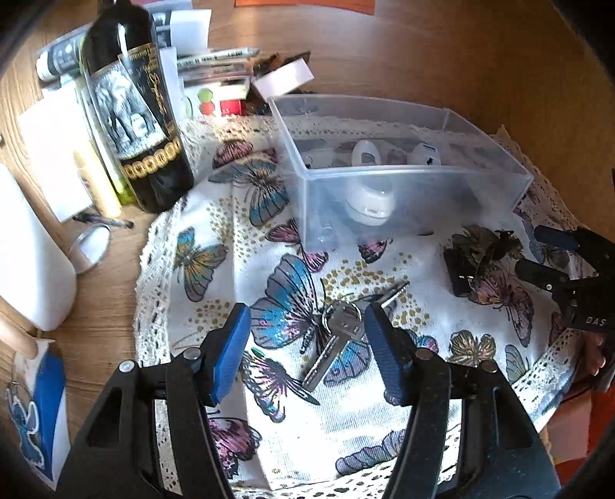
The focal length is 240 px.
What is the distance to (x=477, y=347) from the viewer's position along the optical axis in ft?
0.41

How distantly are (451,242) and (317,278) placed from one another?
5.03 inches

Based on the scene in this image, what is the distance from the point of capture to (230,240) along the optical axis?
0.18m

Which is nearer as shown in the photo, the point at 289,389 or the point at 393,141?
the point at 289,389

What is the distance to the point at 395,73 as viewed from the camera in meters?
0.30

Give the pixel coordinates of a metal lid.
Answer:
(90, 250)

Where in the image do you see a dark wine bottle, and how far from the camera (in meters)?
[134,114], 0.125 meters

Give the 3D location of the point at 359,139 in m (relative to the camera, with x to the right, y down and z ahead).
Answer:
(0.072, -0.150, 0.296)

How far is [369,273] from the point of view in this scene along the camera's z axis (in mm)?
163

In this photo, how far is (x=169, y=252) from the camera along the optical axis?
0.17 metres

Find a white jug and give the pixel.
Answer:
(30, 253)

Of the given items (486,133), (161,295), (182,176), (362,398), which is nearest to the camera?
(362,398)

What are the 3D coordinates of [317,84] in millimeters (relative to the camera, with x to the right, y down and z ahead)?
(15, -258, 307)

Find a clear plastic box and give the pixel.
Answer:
[384,172]

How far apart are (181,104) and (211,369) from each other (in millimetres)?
241

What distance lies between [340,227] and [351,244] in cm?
2.6

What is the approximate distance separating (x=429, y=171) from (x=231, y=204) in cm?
16.0

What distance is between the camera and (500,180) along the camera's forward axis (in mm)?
151

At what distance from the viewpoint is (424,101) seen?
0.35 meters

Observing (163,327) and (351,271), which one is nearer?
(163,327)

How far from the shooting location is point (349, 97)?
0.721ft

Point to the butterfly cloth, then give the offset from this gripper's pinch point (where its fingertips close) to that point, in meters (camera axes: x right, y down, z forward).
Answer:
(230, 268), offset (-0.054, -0.020, 0.028)
